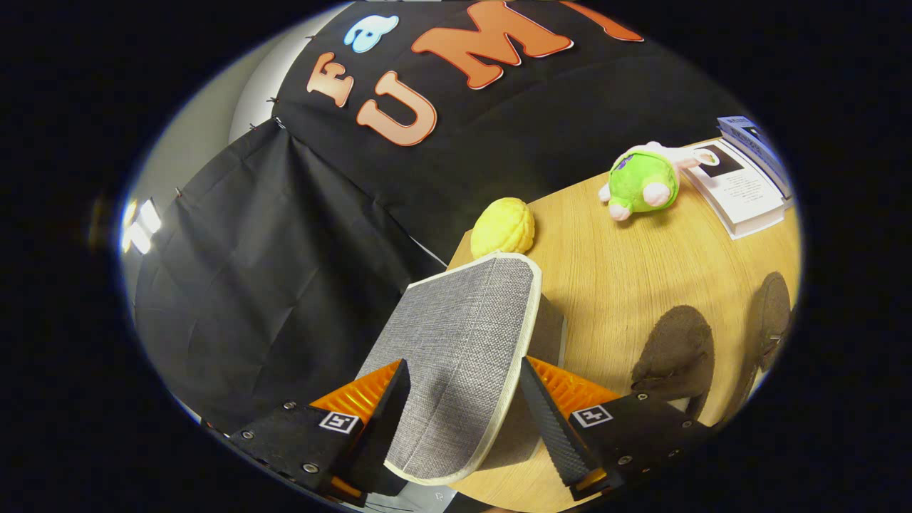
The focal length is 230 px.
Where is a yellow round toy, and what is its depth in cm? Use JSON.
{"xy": [504, 226], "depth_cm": 47.4}
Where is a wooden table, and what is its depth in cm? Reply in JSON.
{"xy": [606, 270], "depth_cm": 32.3}
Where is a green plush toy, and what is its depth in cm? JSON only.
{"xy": [641, 182], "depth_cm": 24.6}
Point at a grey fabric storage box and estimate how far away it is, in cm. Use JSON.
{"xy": [552, 333], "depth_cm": 26.5}
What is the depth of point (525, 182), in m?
0.68
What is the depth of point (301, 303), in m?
0.74
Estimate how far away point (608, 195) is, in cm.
37.7
